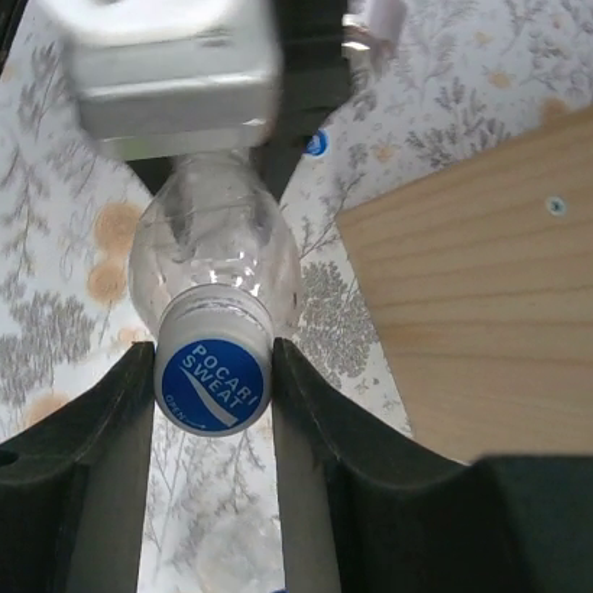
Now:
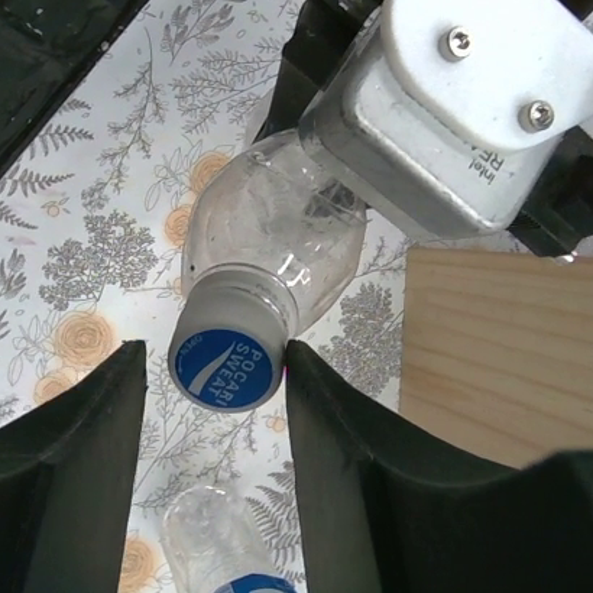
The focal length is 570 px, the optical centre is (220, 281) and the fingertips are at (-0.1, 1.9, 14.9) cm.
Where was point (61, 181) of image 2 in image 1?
out of view
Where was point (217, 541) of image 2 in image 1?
[257, 569]
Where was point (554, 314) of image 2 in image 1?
[466, 223]
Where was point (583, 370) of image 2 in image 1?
[511, 267]
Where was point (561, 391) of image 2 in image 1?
[504, 295]
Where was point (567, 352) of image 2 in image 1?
[492, 255]
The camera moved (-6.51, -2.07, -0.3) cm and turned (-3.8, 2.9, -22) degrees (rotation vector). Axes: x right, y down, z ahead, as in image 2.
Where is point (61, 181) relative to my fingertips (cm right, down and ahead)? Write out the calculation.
Match in image 1: out of view, so can't triangulate
Depth ≈ 38.1 cm
Right of the camera = (x − centre x) × depth / focal length = (61 − 220) × 38.1 / 570 = -10.6 cm
Down from the camera = (y − centre y) × depth / focal length = (181 − 281) × 38.1 / 570 = -6.7 cm
Offset = (right, down, depth) − fingertips = (-10.6, -6.7, 38.1) − (-0.1, 1.9, 14.9) = (-10.5, -8.6, 23.2) cm
If I closed now, would that point be between the fingertips? no
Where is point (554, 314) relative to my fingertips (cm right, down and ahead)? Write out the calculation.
Match in image 1: (466, 223)
Lens distortion: small
Corrected for the turn = (466, 223) rotated by (3.8, -2.9, 22) degrees = (445, 277)
Disparity in x = 445 − 554 = -109 px
Pixels from centre = 445 − 220 = 225 px
Depth = (focal length × move right − pixels from centre × move ahead) / disparity = (570 × (-6.51) − 225 × (-0.3)) / (-109) = (-3710.7 − (-67.5)) / (-109) = -3643.2 / (-109) = 33.4 cm
Right of the camera ≈ 19.8 cm
Down from the camera ≈ 2.0 cm
Offset = (right, down, depth) − fingertips = (19.8, 2.0, 33.4) − (-0.1, 1.9, 14.9) = (19.9, 0.1, 18.5) cm
If I closed now, would that point be between the fingertips? no
